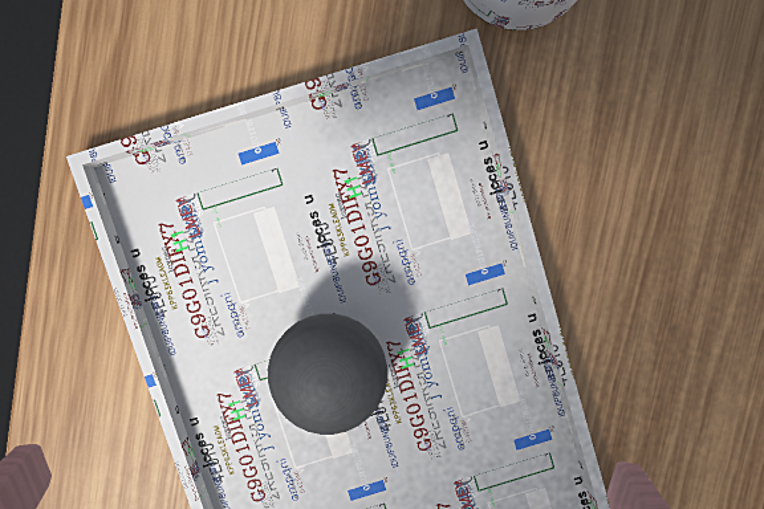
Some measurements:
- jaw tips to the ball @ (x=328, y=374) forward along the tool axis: 7.3 cm.
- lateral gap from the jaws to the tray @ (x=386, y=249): Right 1.0 cm.
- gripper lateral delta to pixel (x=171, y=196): Left 7.2 cm.
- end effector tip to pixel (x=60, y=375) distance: 17.1 cm.
